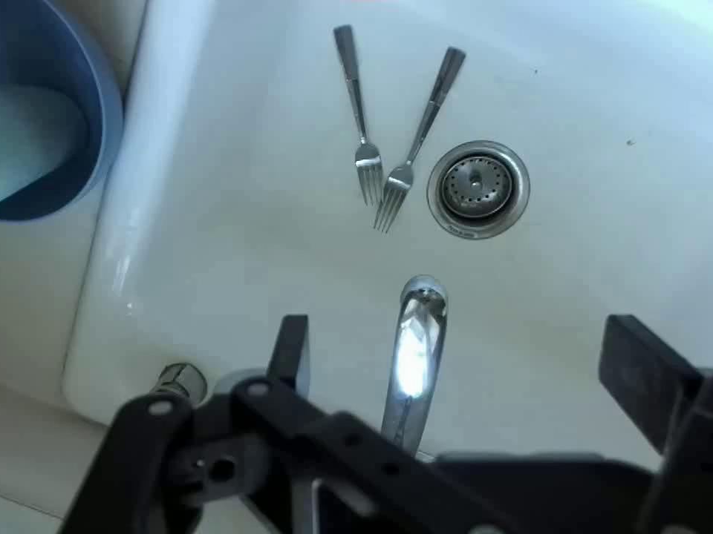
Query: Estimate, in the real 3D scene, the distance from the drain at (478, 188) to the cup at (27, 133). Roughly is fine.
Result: Around 442 mm
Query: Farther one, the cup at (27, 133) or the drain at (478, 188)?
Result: The drain
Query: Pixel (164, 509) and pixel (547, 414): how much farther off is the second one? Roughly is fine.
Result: Around 610 mm
